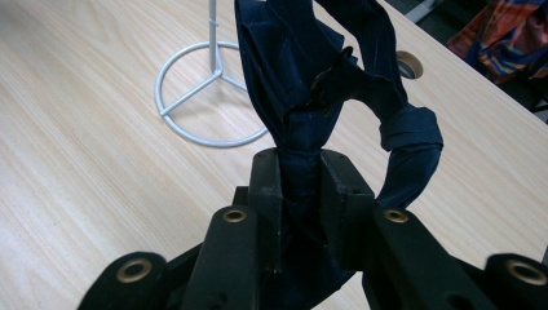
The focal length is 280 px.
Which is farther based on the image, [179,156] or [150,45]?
[150,45]

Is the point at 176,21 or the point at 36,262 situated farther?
the point at 176,21

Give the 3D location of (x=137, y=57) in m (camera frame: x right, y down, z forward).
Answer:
(-0.149, -0.107, 0.307)

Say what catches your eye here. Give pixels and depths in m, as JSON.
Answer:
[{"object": "knotted navy cloth", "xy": [310, 71], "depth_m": 0.096}]

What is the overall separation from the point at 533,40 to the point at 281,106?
0.890 meters

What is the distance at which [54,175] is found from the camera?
0.799ft

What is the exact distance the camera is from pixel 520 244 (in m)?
0.303

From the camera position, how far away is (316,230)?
0.102 metres

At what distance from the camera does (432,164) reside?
0.310 ft

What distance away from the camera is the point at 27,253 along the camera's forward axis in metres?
0.217

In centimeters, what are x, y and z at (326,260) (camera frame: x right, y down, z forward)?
(1.9, 3.8, 10.1)

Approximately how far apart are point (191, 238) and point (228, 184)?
58mm

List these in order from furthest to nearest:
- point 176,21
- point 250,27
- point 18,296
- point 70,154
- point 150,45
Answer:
point 176,21
point 150,45
point 70,154
point 18,296
point 250,27

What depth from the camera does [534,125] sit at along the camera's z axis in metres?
0.379

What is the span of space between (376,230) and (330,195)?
0.021m

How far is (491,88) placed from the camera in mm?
394

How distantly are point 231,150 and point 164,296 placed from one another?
0.229 meters

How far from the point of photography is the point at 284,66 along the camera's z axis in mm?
94
